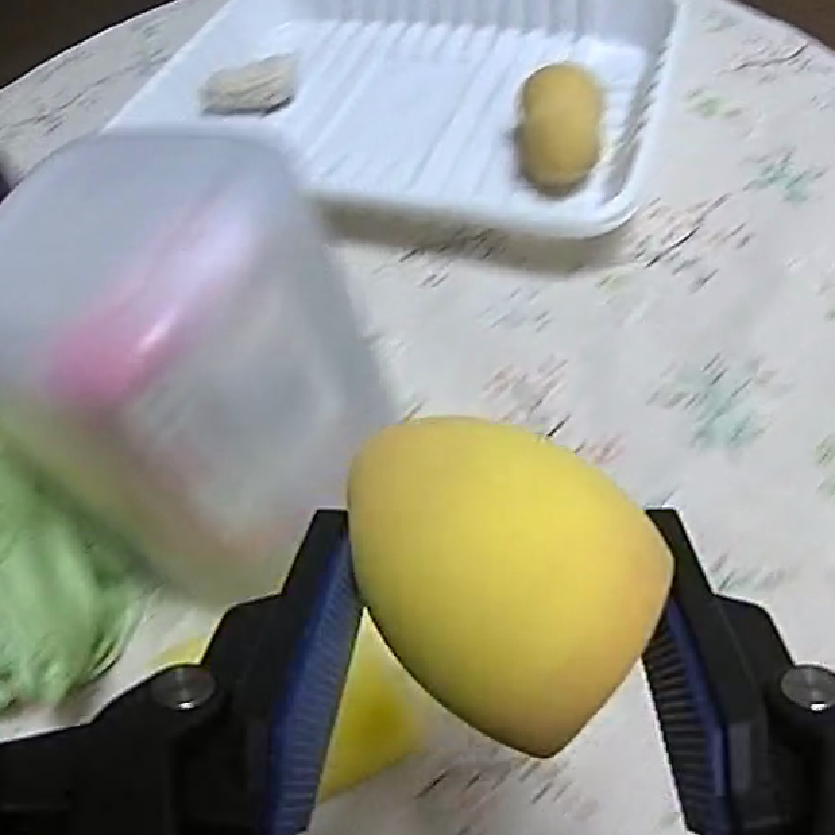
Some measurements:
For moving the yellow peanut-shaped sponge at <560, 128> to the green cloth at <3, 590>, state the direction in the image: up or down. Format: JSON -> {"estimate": "down"}
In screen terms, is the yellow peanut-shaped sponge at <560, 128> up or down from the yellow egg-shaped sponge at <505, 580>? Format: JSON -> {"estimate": "up"}
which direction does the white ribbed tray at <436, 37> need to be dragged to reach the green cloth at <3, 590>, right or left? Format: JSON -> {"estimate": "left"}
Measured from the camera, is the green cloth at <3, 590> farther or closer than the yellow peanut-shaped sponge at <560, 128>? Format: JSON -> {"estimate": "closer"}
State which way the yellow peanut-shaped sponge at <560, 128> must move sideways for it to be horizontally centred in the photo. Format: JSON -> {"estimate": "left"}
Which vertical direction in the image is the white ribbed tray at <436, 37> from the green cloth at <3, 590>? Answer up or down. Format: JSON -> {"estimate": "up"}
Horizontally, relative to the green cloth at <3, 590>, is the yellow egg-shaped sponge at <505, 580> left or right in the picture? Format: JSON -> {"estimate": "right"}
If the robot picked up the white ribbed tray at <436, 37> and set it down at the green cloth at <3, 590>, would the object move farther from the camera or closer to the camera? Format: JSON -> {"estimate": "closer"}
